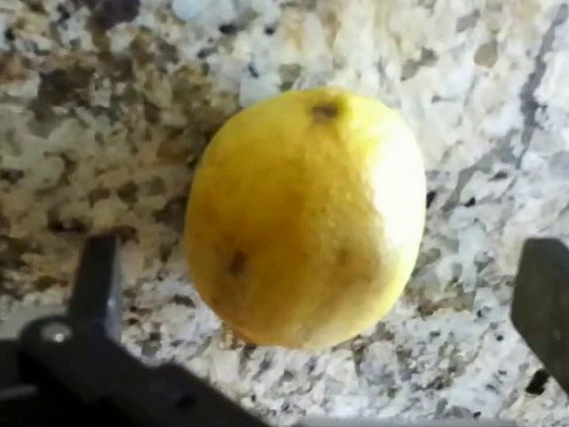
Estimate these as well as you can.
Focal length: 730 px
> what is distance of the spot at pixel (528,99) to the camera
0.229 m
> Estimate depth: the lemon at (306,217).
0.164 m
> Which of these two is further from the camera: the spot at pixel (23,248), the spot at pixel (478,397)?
the spot at pixel (478,397)
